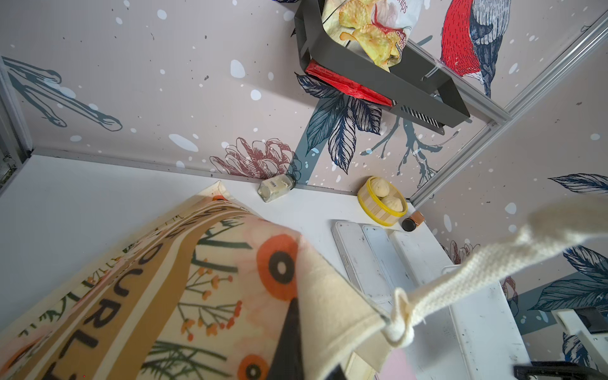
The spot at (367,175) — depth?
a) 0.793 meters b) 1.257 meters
a) 0.793 meters
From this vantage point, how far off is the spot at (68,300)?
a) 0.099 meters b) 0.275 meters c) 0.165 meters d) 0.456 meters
b) 0.275 meters
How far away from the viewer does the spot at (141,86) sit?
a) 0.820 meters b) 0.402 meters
b) 0.402 meters
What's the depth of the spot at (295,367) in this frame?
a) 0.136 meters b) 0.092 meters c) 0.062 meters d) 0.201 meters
c) 0.062 meters
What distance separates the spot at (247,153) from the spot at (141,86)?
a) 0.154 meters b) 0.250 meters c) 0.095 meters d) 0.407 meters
b) 0.250 meters
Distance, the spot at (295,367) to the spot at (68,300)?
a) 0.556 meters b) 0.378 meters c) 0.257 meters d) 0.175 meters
b) 0.378 meters
